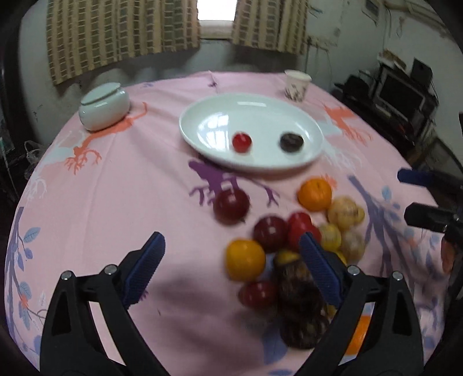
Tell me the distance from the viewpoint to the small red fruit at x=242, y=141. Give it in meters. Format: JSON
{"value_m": 0.26}
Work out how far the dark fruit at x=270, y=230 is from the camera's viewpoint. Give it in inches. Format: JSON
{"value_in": 6}
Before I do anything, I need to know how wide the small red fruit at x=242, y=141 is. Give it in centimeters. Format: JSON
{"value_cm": 3}
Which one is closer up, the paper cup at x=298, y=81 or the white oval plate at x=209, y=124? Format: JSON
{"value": "white oval plate"}
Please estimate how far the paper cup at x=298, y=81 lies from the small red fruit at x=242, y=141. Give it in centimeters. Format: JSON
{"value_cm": 27}
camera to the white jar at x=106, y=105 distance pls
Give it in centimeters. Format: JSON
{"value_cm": 28}
